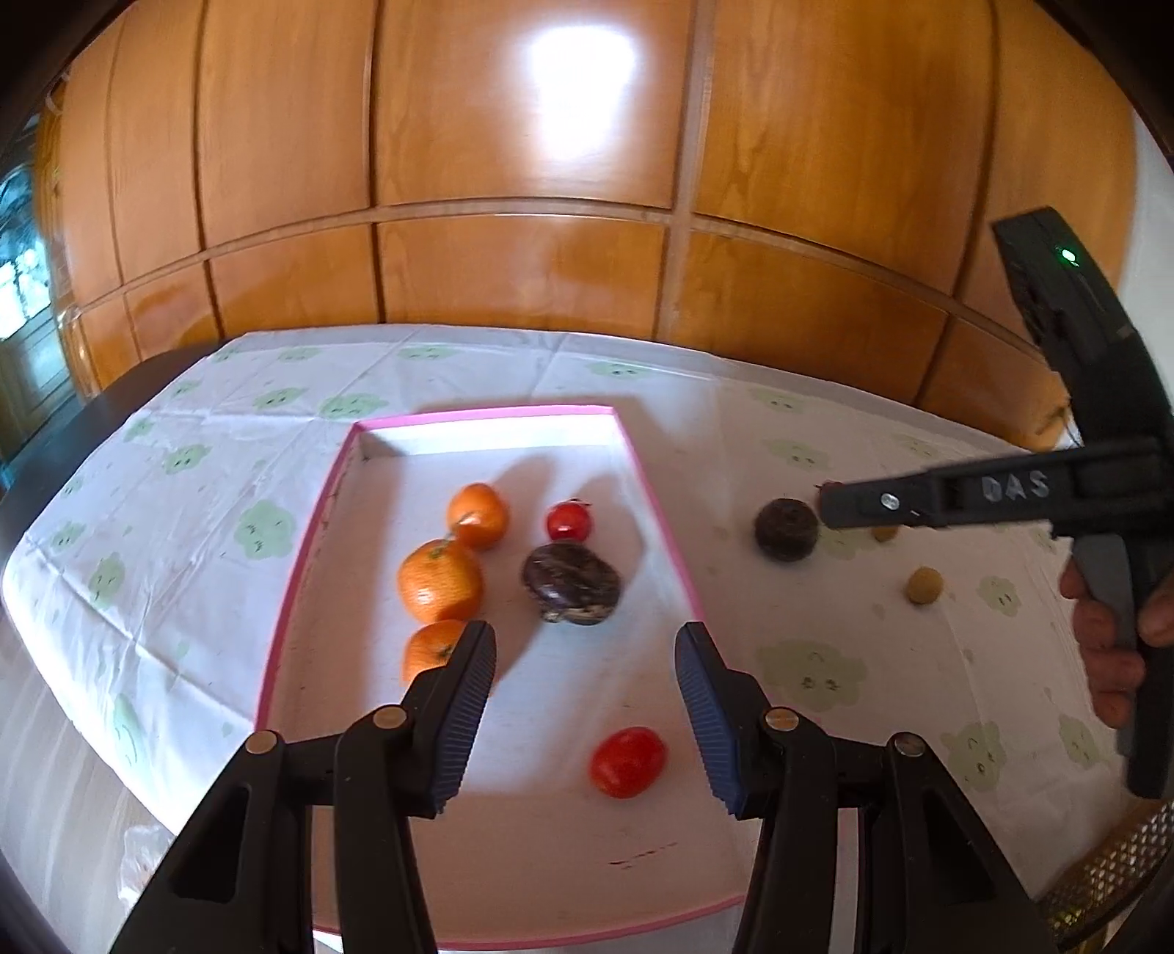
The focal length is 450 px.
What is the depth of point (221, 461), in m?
0.295
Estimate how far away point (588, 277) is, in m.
0.480
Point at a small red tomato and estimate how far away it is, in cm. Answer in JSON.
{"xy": [629, 759], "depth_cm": 14.3}
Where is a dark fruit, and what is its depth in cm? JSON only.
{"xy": [572, 584], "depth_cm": 18.8}
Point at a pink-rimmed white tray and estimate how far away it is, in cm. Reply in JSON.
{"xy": [532, 859], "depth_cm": 12.9}
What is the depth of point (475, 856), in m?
0.128
